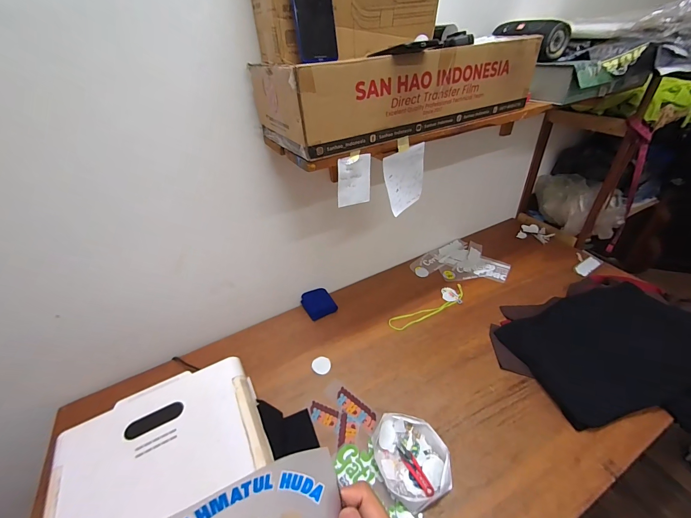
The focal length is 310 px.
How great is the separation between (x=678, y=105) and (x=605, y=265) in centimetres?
62.2

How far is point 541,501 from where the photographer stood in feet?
2.25

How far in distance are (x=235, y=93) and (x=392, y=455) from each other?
3.353ft

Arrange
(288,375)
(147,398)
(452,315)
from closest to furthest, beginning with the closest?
1. (147,398)
2. (288,375)
3. (452,315)

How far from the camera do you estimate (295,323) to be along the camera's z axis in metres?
1.14

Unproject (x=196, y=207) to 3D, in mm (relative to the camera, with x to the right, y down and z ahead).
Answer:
(-440, -153, 901)

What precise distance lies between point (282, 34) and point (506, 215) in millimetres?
1435

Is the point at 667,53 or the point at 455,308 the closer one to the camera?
the point at 667,53

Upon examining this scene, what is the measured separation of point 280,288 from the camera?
1.15 metres

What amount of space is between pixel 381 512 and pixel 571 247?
60.44 inches

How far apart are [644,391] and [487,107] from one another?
833mm

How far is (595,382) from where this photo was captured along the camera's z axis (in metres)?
0.82

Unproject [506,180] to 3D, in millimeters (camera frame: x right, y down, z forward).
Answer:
(808, -392, 1534)

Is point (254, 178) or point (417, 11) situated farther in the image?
point (254, 178)

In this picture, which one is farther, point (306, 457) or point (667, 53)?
point (667, 53)

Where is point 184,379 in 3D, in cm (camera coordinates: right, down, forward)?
(-41.0, 30.8, 77.9)

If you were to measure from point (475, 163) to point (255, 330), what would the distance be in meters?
1.30

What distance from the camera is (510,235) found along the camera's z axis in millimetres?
1492

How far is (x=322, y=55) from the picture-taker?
569 millimetres

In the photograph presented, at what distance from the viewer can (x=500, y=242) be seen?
1447 mm

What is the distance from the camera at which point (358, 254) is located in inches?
48.73

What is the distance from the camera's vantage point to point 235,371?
0.79 m

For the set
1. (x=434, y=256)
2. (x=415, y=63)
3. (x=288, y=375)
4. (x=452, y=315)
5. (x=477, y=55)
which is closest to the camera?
(x=415, y=63)
